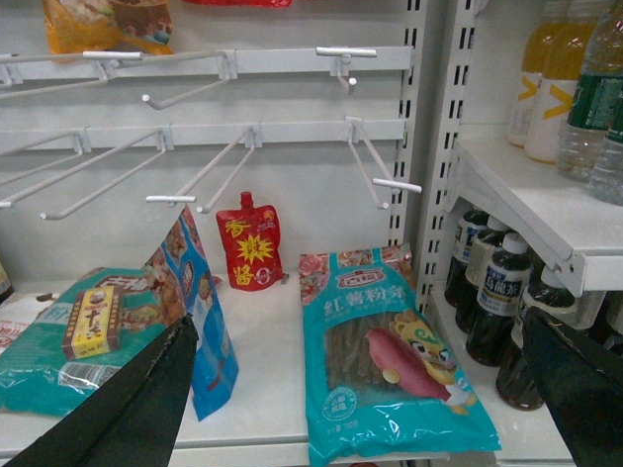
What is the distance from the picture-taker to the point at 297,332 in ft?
1.979

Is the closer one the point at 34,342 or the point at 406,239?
the point at 34,342

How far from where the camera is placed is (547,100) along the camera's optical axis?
1.609ft

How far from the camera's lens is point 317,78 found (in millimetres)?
590

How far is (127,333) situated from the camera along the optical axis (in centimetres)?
52.6

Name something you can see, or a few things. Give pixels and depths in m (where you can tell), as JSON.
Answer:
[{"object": "teal snack bag", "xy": [387, 373], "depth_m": 0.468}, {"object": "red pouch", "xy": [250, 244], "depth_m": 0.670}, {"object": "blue bag", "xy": [199, 323]}]

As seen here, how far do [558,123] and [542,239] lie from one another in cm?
20.1

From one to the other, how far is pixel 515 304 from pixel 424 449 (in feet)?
0.796

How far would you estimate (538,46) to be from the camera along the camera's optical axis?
520mm

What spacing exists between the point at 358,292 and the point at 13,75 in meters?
0.572

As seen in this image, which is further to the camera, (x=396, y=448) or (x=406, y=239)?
(x=406, y=239)

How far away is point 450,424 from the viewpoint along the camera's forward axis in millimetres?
416

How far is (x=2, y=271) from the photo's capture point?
2.287ft

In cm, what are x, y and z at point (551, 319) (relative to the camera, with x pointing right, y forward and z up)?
(5.6, 9.1, -2.0)

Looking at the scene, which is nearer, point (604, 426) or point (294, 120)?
point (604, 426)

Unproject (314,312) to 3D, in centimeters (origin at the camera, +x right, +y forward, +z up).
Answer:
(0.5, 61.3, -12.2)

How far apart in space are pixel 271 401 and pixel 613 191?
1.474 ft

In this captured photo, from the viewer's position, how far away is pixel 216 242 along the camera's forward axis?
712 millimetres
